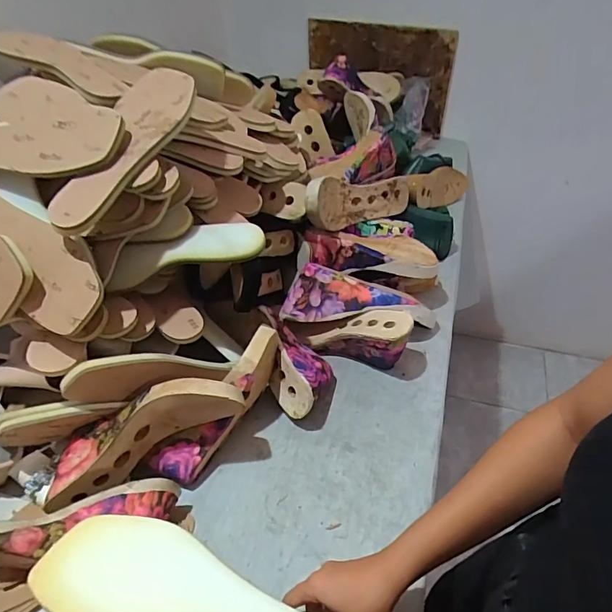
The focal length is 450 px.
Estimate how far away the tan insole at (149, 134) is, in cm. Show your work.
Endpoints: (186, 74), (52, 224)
True size ≈ 22.3 cm
Size in the image = √((186 − 52)² + (224 − 74)²) = 201 px
Depth = focal length × true size / size in the image = 450 × 22.3 / 201 = 49.9 cm
